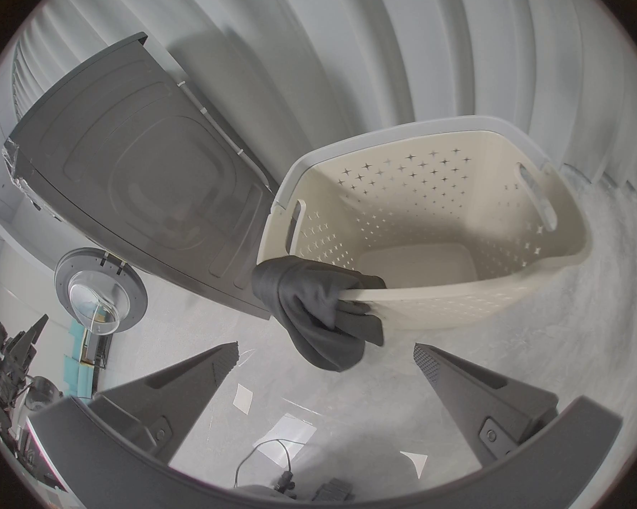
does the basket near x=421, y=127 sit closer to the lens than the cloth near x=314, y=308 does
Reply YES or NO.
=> NO
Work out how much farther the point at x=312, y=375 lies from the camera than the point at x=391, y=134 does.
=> It's 7.8 inches deeper.
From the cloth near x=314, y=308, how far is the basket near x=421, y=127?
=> It comes to 12.0 inches.
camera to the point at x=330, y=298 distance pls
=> It's about 6.5 inches away.
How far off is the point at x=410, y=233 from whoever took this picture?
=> It's 18.1 inches away.
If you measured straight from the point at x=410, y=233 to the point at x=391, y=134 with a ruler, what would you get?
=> 10.9 inches
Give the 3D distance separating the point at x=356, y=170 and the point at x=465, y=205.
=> Approximately 9.8 inches.
